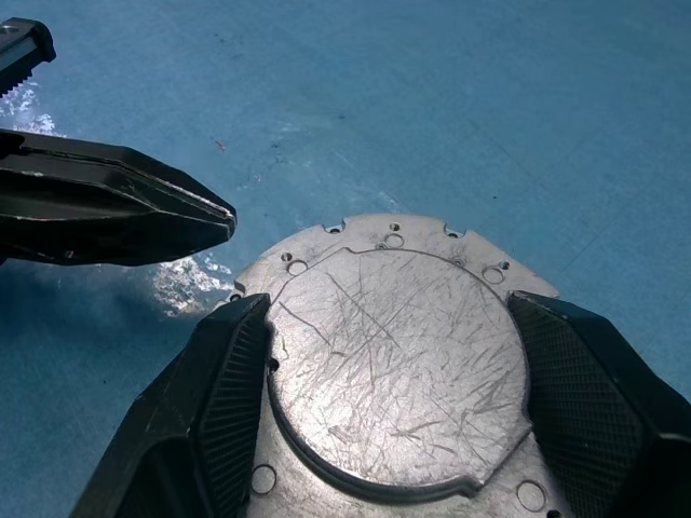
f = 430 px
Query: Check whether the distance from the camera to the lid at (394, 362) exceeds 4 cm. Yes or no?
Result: Yes
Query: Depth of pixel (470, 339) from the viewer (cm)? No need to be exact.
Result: 9 cm
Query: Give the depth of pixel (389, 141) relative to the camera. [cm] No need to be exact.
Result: 20 cm
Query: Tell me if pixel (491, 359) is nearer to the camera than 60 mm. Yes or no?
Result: No
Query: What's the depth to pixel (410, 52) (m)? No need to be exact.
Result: 0.24 m
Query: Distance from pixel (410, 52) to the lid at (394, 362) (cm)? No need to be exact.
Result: 20 cm
